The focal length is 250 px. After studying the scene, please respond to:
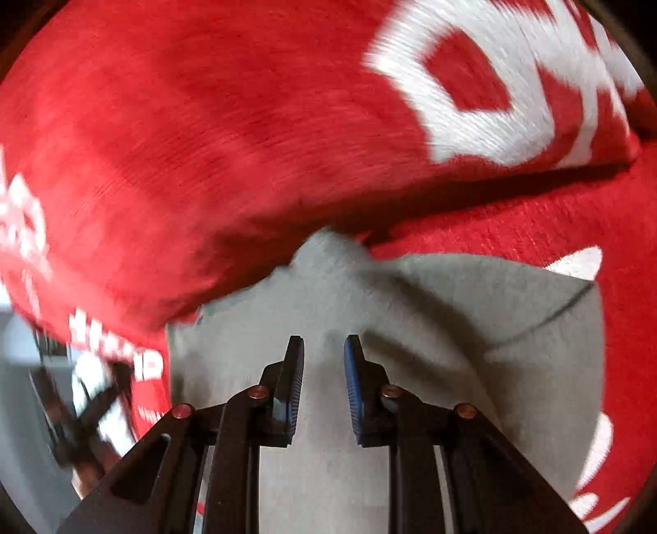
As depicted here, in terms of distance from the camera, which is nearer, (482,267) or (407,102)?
(407,102)

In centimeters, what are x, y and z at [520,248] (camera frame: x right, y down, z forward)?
(11.7, -1.8, 11.6)

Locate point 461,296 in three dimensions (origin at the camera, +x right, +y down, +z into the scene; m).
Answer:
(0.076, 0.010, 0.125)

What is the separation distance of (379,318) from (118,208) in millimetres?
160

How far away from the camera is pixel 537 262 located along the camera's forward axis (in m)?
0.11

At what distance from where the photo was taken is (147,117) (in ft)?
0.20

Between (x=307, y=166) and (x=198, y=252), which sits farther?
(x=198, y=252)

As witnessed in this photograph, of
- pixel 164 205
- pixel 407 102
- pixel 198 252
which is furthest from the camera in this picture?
pixel 198 252

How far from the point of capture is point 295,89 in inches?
2.41

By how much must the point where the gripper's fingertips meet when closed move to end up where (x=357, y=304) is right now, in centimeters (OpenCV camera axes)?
(2.0, -2.0, 2.5)

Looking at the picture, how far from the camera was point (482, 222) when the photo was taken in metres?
0.13

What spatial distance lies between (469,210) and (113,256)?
24.2 centimetres

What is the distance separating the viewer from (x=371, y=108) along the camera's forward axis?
0.215ft

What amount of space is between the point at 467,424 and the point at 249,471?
62 mm

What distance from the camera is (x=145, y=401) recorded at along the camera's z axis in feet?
1.88

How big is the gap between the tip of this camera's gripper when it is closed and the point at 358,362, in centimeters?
3.8

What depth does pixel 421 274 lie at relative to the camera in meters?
0.14

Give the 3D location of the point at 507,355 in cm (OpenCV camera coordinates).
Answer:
(9.7, 4.0, 10.2)

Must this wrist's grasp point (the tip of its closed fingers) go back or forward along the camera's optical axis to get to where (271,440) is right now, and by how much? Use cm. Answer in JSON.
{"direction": "back", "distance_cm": 6.5}

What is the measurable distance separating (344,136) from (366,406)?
0.09 metres

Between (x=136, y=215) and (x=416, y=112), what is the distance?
5.27 inches

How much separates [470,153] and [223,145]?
9.0cm

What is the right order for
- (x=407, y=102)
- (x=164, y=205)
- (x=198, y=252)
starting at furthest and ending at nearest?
(x=198, y=252) → (x=164, y=205) → (x=407, y=102)

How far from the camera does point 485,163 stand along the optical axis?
0.08 m

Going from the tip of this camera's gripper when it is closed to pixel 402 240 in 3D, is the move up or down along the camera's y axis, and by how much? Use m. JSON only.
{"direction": "up", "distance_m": 0.063}

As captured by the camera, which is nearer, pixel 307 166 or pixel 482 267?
pixel 307 166

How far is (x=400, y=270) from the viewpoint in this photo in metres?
0.15
